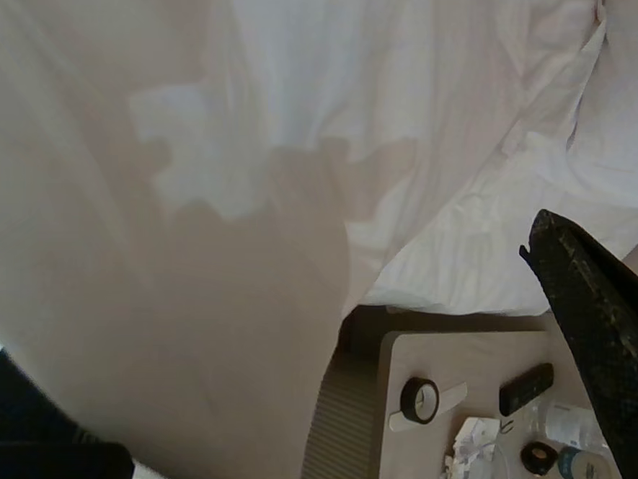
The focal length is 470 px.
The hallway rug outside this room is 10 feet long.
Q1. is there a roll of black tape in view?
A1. Yes, there is.

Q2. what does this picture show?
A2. A wrist-camera view of shadowed white bedding next to a light-coloured surface with small items on it.

Q3. Checking: how far is the remote near (525, 387) from the point near (581, 464)? Answer in m.
A3. 0.207 m.

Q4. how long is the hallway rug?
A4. 10 feet

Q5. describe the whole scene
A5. White bedding fills most of the view, with a shadow cast across it. At the lower right is a light-coloured table or nightstand holding a roll of black tape, a dark elongated object and some other small items. Dark gripper parts show at the right edge and the lower left corner.

